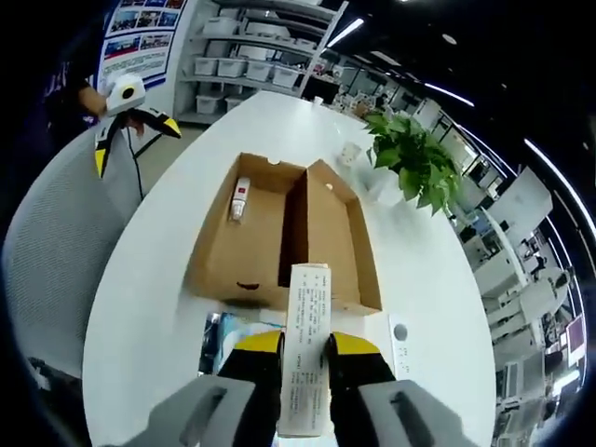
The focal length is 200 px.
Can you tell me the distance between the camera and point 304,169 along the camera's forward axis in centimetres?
41.8

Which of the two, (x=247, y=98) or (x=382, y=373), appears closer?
(x=382, y=373)

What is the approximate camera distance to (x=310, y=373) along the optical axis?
3.67 inches

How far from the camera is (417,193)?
504 millimetres

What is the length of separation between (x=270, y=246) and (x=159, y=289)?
219 mm

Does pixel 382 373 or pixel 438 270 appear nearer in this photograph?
pixel 382 373

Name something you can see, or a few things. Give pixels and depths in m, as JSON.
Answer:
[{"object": "small red-and-white tube", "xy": [240, 196], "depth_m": 0.377}, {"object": "box", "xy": [279, 237], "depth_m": 0.389}, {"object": "carton", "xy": [307, 344], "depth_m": 0.104}, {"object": "packets", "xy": [223, 341], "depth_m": 0.191}]

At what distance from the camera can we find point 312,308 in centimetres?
11.8

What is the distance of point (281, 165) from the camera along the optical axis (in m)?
0.41

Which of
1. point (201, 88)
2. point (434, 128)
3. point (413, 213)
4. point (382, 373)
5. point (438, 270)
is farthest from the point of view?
point (434, 128)

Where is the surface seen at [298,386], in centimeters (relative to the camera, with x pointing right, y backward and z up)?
(-0.5, -8.9, -8.1)

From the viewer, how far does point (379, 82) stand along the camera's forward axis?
4.38 metres

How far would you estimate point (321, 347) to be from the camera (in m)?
0.10

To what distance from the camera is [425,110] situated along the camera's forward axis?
419.1cm

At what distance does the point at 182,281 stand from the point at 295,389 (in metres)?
0.27

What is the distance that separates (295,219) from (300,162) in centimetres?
30.6

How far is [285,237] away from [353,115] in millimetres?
5273

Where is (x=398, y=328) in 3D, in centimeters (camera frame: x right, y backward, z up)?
(19.5, -36.1, -18.7)
